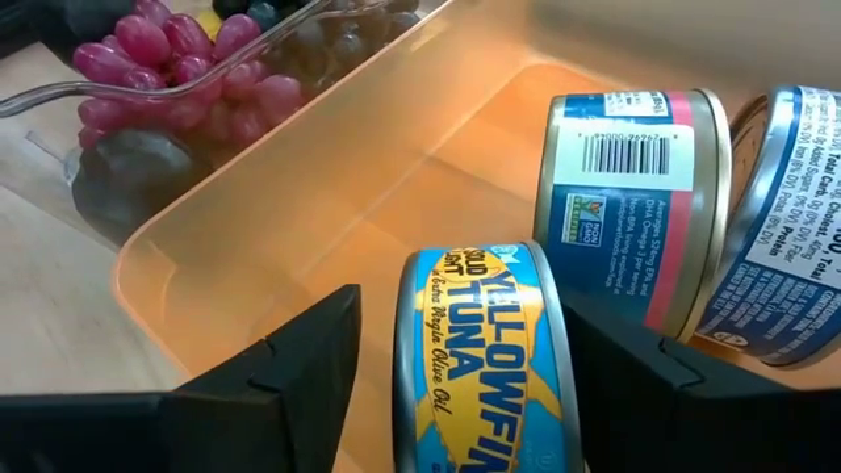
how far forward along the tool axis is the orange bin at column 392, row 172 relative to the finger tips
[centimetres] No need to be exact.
Approx. 11 centimetres.

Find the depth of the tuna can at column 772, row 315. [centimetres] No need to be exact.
The camera is 11 centimetres from the tuna can at column 772, row 315.

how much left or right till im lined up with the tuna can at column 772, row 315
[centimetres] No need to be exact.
Something like 8 centimetres right.

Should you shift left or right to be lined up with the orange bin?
Left for the orange bin.

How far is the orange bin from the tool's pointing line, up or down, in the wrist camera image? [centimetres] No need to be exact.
1 centimetre up in the tool frame.

